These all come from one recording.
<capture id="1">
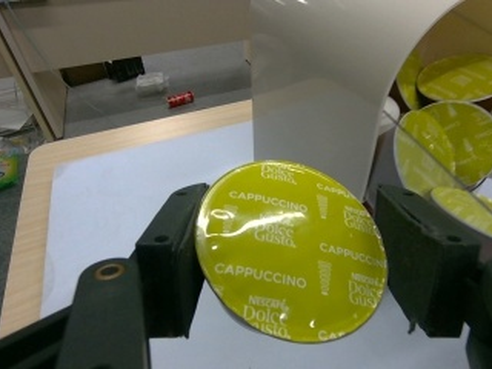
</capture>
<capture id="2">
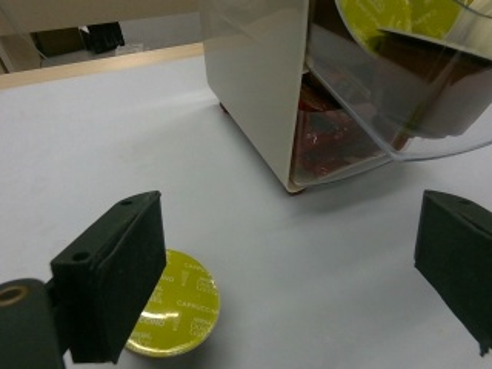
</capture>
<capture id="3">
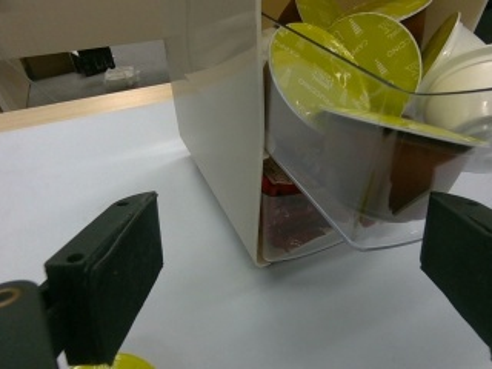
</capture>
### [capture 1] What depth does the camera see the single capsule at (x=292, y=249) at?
84 millimeters

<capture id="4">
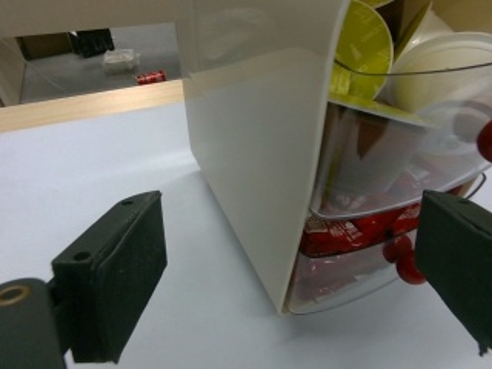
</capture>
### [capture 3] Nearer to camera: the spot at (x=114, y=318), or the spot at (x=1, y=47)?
the spot at (x=114, y=318)

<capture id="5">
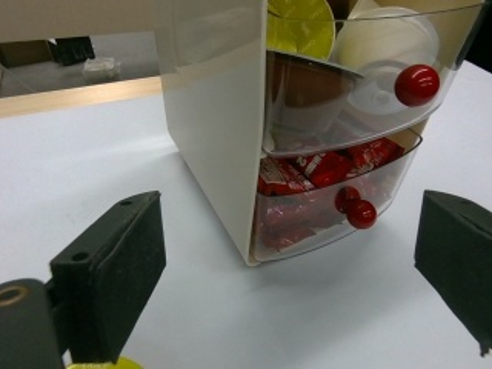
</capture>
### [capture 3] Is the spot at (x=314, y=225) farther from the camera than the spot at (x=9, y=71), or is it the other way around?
the spot at (x=9, y=71)

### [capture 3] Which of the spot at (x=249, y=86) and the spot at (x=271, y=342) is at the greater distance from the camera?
the spot at (x=271, y=342)

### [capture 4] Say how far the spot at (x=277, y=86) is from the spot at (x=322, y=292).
119 millimeters

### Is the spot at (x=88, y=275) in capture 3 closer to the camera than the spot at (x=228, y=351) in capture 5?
yes

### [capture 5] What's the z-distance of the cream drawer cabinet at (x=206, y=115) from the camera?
192 millimeters

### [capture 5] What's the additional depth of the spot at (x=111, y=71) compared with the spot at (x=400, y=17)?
1680 millimeters

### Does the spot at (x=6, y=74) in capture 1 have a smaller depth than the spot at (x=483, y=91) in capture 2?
no

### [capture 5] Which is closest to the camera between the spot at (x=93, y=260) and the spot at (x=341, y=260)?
the spot at (x=93, y=260)

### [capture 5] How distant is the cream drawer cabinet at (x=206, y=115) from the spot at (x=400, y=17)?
109 millimeters

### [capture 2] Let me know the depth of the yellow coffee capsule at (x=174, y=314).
151 millimeters

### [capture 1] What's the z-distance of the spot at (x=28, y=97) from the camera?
1485 millimeters

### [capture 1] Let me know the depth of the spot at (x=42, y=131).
1670 millimeters

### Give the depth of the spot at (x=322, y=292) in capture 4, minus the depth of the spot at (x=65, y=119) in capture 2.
-143 millimeters

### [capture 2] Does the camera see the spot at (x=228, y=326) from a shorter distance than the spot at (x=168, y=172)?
yes

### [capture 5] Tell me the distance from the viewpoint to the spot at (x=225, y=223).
221 millimeters

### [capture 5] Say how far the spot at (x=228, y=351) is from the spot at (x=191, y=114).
145 millimeters

